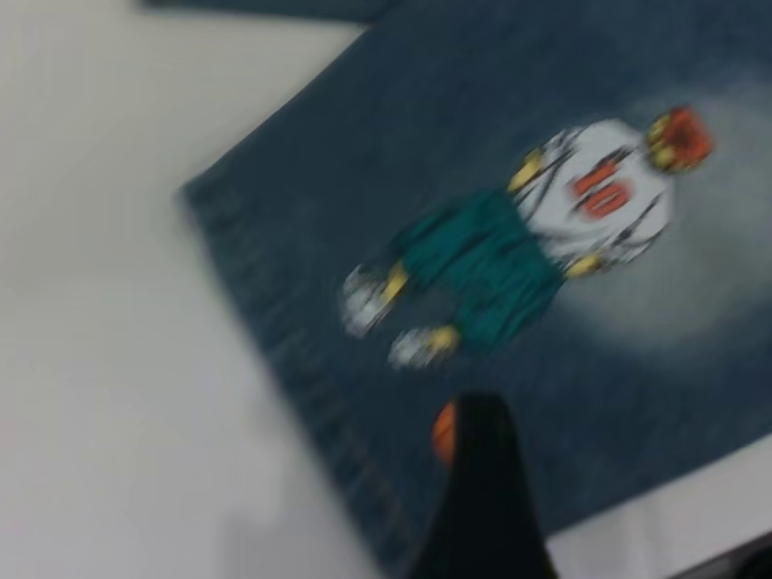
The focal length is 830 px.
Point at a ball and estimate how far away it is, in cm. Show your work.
Location: (443, 432)
Edges: (444, 407), (444, 462)
Size in the image = 462 - 407 = 55 px
True size ~ 2.1 cm
Depth = focal length * true size / size in the image = 830 * 2.1 / 55 = 31.7 cm
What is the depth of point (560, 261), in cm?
32.9
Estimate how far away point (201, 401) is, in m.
0.347
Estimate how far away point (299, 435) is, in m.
0.338
